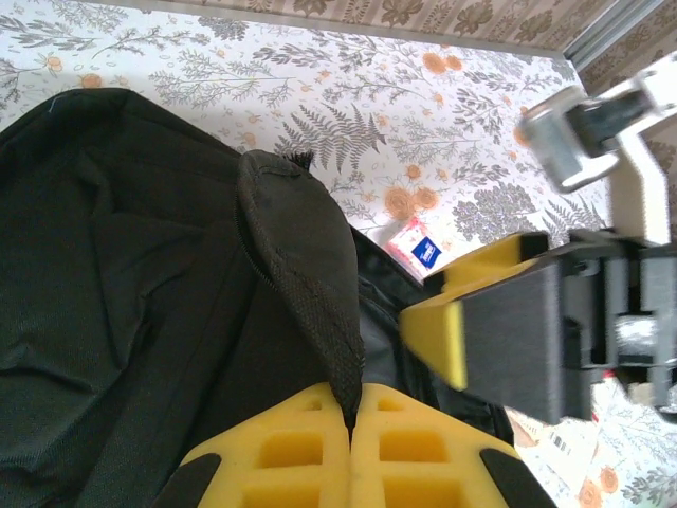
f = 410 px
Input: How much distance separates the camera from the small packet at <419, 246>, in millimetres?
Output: 463 mm from the camera.
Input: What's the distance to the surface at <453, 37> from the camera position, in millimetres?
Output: The camera is 682 mm from the surface at <453, 37>.
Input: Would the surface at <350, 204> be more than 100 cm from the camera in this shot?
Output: No
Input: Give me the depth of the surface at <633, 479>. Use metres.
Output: 0.497 m.
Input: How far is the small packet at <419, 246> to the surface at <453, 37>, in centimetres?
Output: ~42.7 cm
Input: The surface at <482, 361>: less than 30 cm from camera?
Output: Yes
